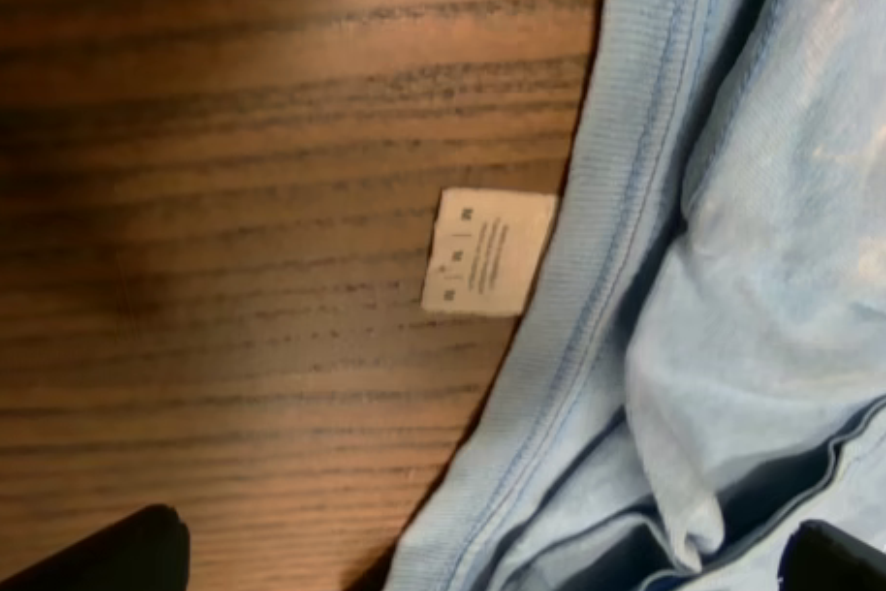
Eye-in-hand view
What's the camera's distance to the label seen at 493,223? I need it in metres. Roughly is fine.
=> 0.12
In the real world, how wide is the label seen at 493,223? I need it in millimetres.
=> 22
